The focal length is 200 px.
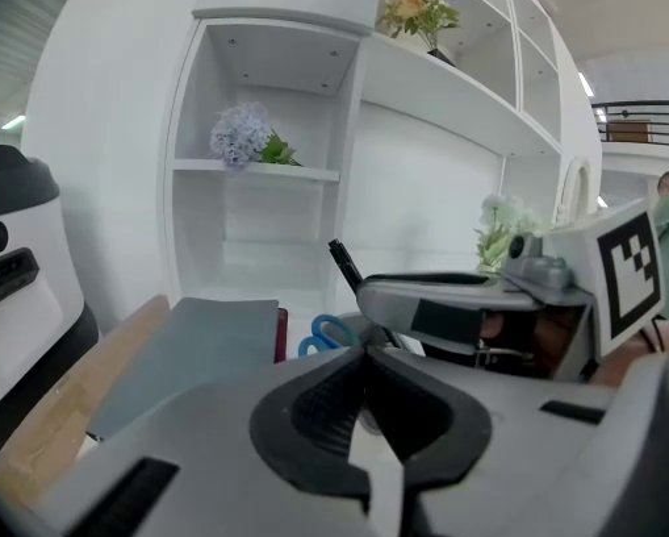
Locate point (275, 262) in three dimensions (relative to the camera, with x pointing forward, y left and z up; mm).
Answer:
(545, 163, 15)

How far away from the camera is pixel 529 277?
8.5cm

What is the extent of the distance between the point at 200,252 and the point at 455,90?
63.1 cm

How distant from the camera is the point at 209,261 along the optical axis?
16.45 inches

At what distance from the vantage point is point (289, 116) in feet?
1.374

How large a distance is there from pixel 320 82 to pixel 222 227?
42.2 cm

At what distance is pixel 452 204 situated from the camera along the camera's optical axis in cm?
59.0

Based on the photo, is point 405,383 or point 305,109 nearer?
point 405,383

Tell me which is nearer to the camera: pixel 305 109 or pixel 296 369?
pixel 296 369

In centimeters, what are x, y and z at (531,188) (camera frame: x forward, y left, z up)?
(46.0, -68.4, 26.9)

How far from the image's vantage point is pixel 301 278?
1.629 feet

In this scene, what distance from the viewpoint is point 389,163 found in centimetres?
51.0

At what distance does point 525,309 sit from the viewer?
65 millimetres

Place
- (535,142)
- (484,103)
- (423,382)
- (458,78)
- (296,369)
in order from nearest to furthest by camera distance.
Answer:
1. (423,382)
2. (296,369)
3. (458,78)
4. (484,103)
5. (535,142)

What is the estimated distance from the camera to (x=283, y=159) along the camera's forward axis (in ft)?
0.996

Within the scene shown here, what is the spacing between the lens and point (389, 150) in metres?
0.496

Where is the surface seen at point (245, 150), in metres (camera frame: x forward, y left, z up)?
(0.224, 0.120, 0.148)

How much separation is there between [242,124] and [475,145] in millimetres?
741

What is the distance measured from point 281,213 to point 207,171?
0.261 meters

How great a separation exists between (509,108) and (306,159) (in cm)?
51.6

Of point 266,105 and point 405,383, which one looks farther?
point 266,105

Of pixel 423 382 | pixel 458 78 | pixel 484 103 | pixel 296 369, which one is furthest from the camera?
pixel 484 103

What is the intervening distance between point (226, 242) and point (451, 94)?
0.658 m
